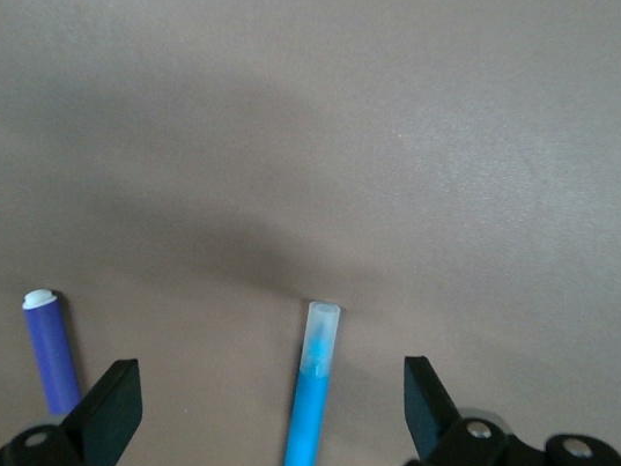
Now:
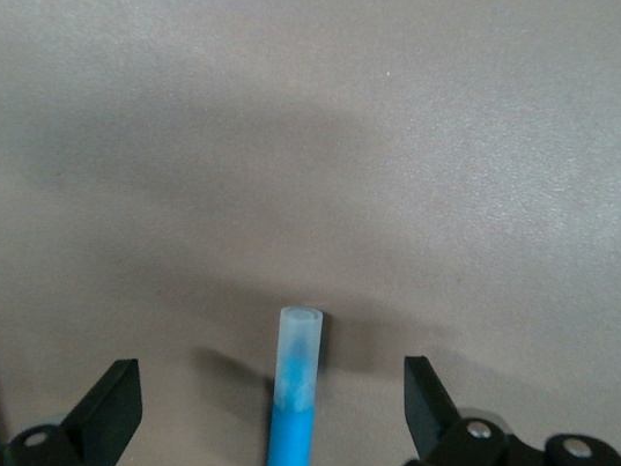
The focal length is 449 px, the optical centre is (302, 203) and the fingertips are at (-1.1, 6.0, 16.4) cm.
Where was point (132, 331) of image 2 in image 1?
[189, 308]
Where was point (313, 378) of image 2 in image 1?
[331, 354]
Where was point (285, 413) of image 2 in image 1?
[308, 378]
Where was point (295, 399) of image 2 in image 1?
[316, 369]
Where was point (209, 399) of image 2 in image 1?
[252, 356]
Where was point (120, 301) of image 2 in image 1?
[178, 281]
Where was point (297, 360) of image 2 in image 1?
[320, 341]
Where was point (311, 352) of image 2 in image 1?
[330, 334]
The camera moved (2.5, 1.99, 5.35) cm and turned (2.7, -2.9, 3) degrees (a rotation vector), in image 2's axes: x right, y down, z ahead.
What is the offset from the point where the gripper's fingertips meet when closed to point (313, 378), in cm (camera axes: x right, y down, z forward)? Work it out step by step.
In image 1: (331, 354)
Lens distortion: small
Corrected for the turn = (331, 354) rotated by (-2.7, 2.9, -3) degrees = (363, 376)
Shift in x = 363 - 313 = 50 px
Pixels from centre = 363 - 302 = 61 px
Depth = (focal length * move right - pixels from centre * move ahead) / shift = (449 * 2.5 - 61 * 5.35) / 50 = (1122.5 - 326.35) / 50 = 796.15 / 50 = 15.9 cm
Right of the camera = (x - centre x) * depth / focal length = (313 - 302) * 15.9 / 449 = 0.4 cm
Down from the camera = (y - centre y) * depth / focal length = (378 - 203) * 15.9 / 449 = 6.2 cm
From the fingertips = (right, down, depth) - fingertips = (0.4, 6.2, 15.9) - (-1.1, 6.0, 16.4) = (1.5, 0.2, -0.5) cm
Between the fingers? yes
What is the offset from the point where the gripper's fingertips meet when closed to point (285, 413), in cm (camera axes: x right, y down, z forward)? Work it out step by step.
In image 1: (308, 378)
Lens distortion: small
Corrected for the turn = (308, 378) rotated by (-2.7, 2.9, -3) degrees = (341, 402)
Shift in x = 341 - 285 = 56 px
Pixels from centre = 341 - 302 = 39 px
Depth = (focal length * move right - pixels from centre * move ahead) / shift = (449 * 2.5 - 39 * 5.35) / 56 = (1122.5 - 208.65) / 56 = 913.85 / 56 = 16.3 cm
Right of the camera = (x - centre x) * depth / focal length = (285 - 302) * 16.3 / 449 = -0.6 cm
Down from the camera = (y - centre y) * depth / focal length = (413 - 203) * 16.3 / 449 = 7.6 cm
From the fingertips = (right, down, depth) - fingertips = (-0.6, 7.6, 16.3) - (-1.1, 6.0, 16.4) = (0.5, 1.6, -0.1) cm
Between the fingers? maybe
